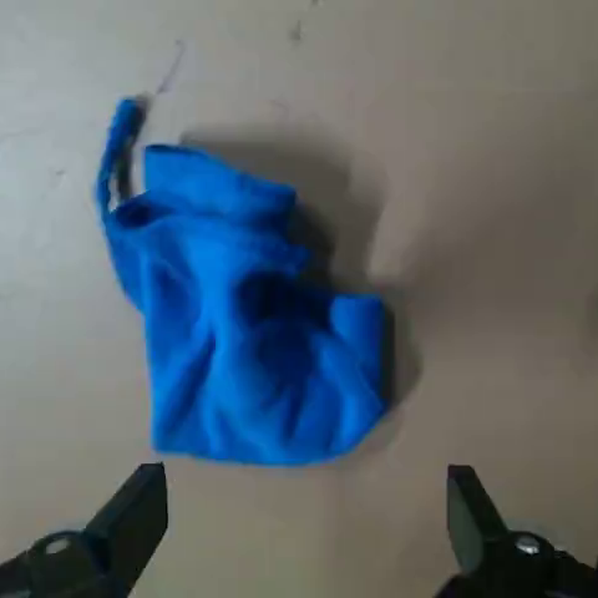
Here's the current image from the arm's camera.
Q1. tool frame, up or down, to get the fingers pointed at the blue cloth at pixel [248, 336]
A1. Move up.

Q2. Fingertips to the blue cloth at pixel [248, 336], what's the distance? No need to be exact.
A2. 5 cm away.

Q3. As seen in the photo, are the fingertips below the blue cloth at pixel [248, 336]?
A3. Yes.

